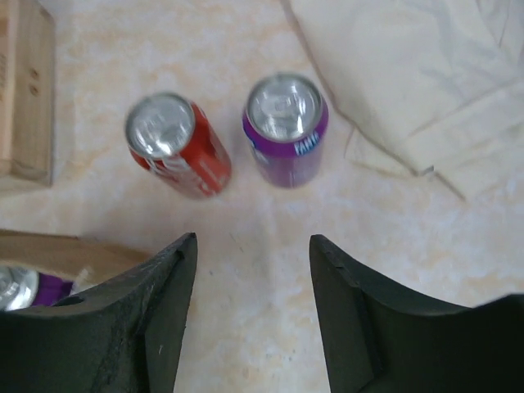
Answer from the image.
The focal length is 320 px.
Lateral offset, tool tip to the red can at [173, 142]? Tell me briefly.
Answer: About 5.9 cm left, I think.
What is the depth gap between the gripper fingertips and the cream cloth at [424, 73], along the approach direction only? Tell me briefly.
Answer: 19.8 cm or so.
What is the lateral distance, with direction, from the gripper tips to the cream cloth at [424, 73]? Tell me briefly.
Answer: Approximately 15.5 cm right.
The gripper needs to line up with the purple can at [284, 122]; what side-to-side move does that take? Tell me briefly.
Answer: Estimate: 2.0 cm right.
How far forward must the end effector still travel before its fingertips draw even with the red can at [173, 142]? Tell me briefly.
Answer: Around 9.8 cm to go.
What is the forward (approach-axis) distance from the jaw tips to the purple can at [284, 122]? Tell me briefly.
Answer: Still 10.4 cm.
